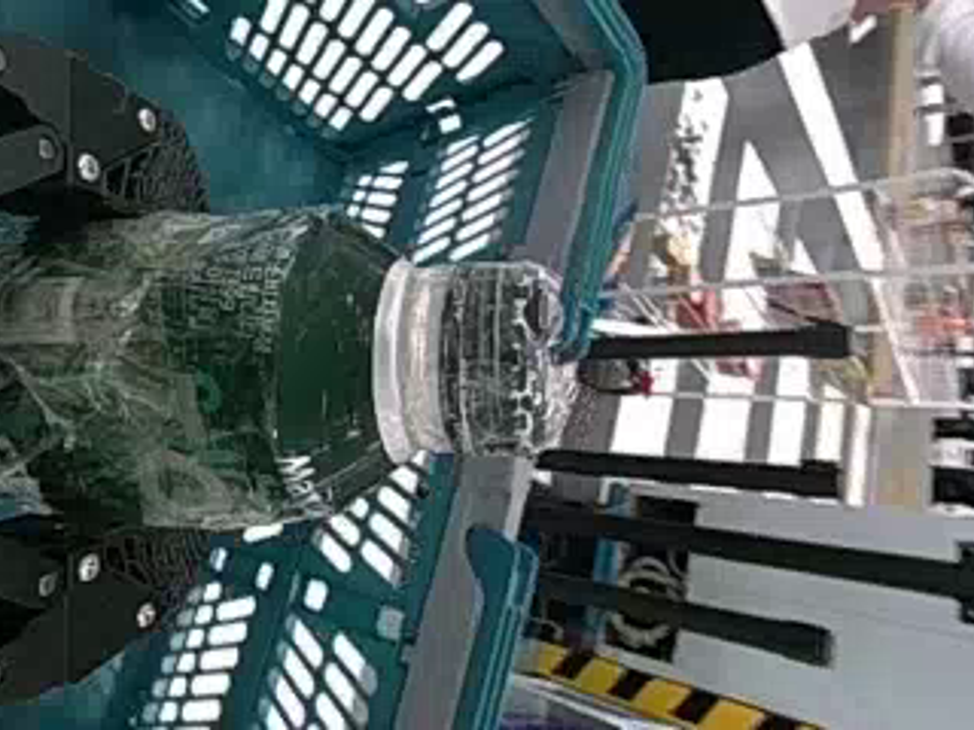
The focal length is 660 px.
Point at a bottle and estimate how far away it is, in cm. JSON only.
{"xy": [184, 372], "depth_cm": 12.6}
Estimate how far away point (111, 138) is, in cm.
14.4
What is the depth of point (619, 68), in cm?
33.2
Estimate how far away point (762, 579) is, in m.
1.81
